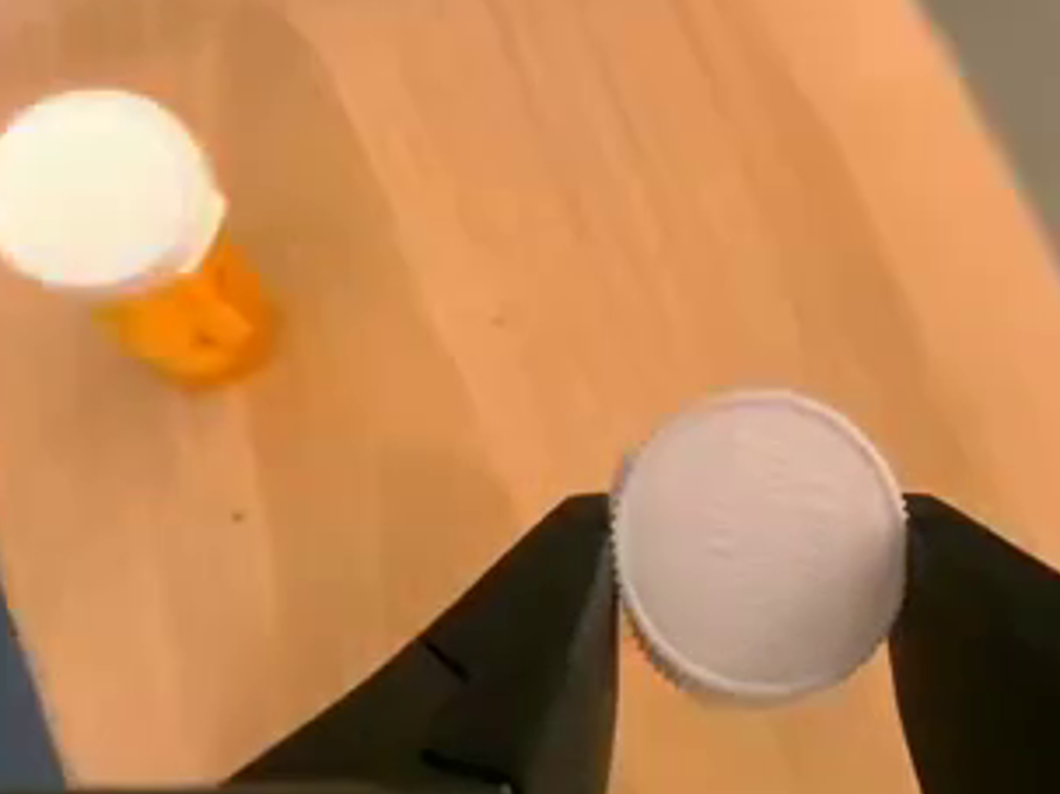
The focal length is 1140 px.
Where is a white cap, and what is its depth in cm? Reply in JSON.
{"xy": [760, 505], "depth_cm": 10.0}
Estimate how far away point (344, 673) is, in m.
0.184
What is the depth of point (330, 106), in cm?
20.8
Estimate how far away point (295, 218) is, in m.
0.202
